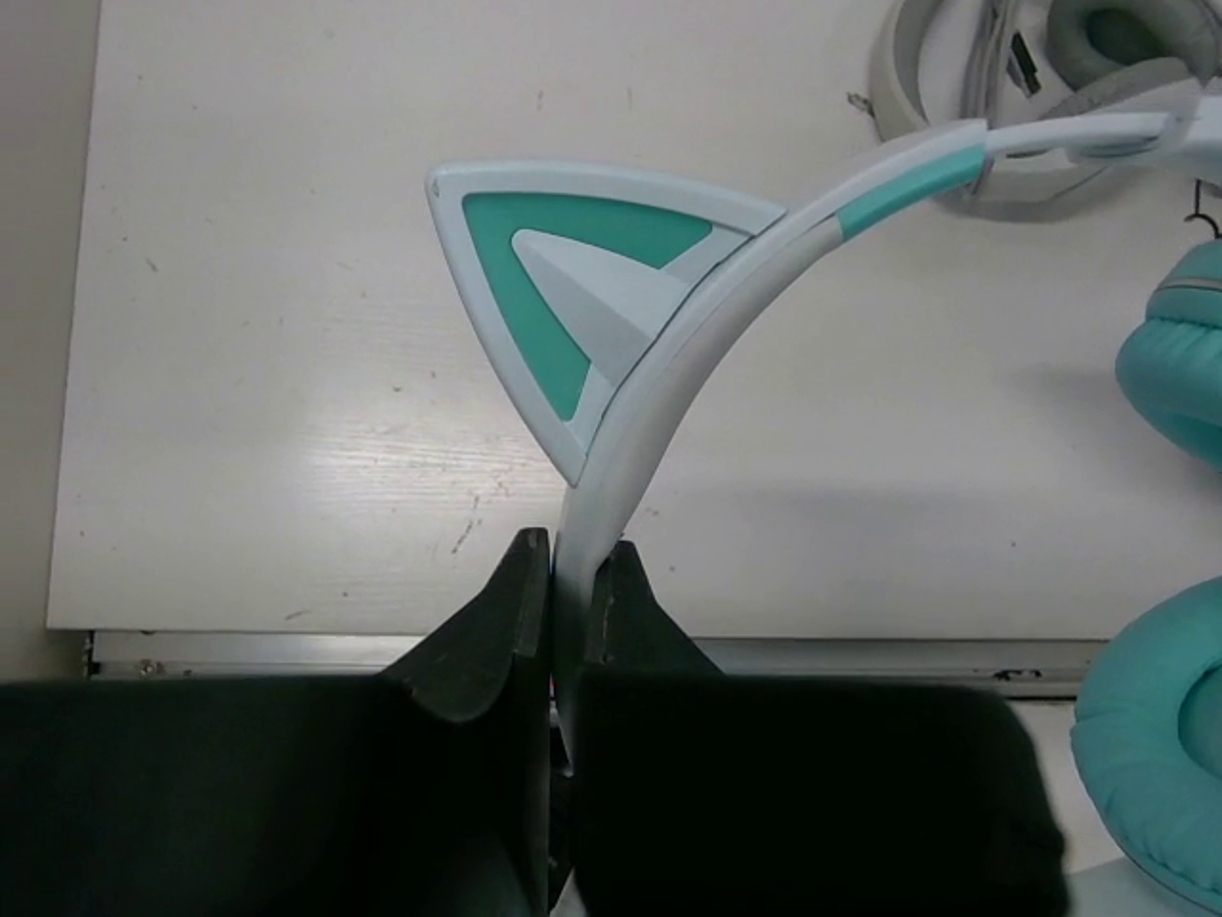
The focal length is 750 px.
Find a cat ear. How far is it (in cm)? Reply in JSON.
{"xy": [575, 258], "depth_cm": 11.5}
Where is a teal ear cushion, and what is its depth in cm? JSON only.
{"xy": [1152, 782], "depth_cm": 14.7}
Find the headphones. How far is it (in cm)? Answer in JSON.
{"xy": [1121, 52], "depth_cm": 51.3}
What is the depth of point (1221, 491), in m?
0.540
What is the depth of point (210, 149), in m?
0.506
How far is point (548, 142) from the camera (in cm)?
52.5
